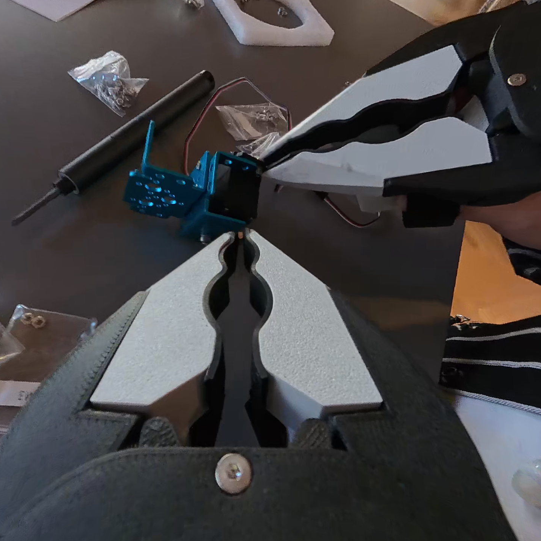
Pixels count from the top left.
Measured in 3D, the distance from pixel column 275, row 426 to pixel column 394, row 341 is 96 mm.
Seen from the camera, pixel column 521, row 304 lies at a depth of 1750 mm.
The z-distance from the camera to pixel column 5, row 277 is 146 mm.
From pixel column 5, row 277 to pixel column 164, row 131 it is 145 mm.
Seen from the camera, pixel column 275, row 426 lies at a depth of 158 mm.
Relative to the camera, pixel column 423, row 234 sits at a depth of 259 mm.
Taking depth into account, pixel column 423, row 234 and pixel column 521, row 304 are 1914 mm apart.
